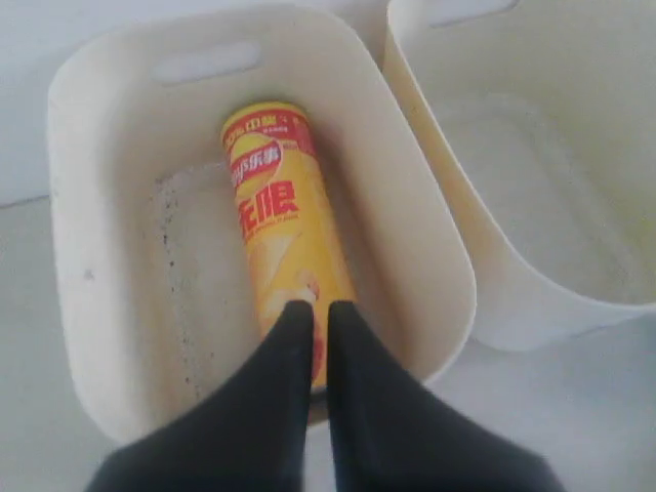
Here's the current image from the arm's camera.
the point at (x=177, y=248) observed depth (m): 0.40
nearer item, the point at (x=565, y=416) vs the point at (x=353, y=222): point at (x=565, y=416)
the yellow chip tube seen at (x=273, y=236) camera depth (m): 0.33
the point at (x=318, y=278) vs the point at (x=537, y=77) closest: point at (x=318, y=278)
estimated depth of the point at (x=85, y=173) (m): 0.29
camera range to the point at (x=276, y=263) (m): 0.32
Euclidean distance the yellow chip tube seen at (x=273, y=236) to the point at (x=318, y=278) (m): 0.04
